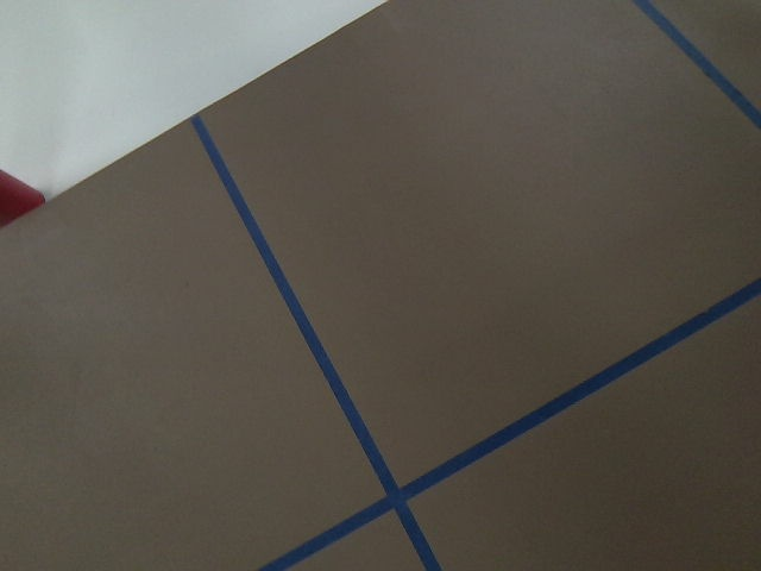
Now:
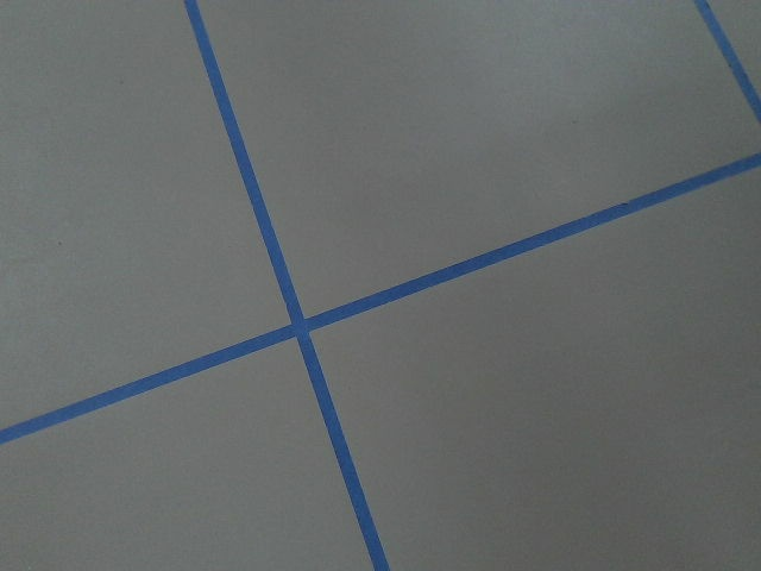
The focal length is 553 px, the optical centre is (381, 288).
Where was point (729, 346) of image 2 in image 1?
out of view
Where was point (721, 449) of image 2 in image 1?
out of view
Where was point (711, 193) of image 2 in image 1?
out of view
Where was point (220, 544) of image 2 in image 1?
out of view
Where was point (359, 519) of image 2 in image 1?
out of view
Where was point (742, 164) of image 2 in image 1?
out of view
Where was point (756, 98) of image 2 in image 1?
out of view
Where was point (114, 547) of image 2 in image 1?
out of view
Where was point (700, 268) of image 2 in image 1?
out of view
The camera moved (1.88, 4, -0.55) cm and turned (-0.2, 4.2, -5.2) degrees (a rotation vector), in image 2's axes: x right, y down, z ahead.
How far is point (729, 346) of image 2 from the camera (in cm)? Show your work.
Match in image 1: out of view, so can't triangulate
Estimated depth ≈ 40.6 cm
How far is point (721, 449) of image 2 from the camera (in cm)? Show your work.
Match in image 1: out of view, so can't triangulate
Estimated depth ≈ 39.3 cm
